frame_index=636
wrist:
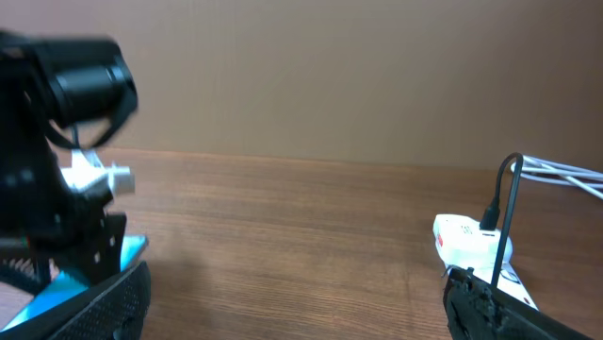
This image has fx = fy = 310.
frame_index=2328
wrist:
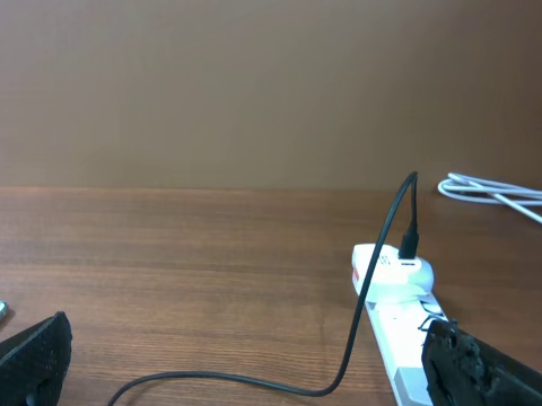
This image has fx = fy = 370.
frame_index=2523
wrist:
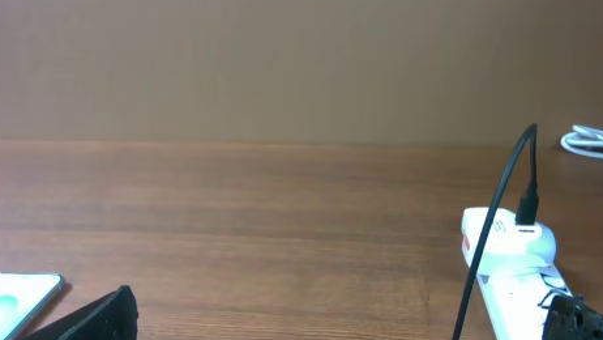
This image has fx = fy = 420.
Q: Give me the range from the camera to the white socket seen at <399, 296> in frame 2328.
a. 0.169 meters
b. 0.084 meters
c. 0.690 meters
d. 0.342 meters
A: d
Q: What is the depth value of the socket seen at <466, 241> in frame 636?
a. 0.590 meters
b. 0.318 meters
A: b
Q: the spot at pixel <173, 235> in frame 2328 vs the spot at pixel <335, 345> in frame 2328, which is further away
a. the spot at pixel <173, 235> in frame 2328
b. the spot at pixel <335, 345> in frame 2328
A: a
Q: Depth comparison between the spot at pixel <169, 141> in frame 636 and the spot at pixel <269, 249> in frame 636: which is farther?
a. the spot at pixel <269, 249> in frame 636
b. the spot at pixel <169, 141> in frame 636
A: b
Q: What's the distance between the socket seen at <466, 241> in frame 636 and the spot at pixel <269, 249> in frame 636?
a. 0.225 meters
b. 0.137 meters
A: a
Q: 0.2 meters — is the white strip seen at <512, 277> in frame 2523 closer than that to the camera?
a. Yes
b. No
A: b
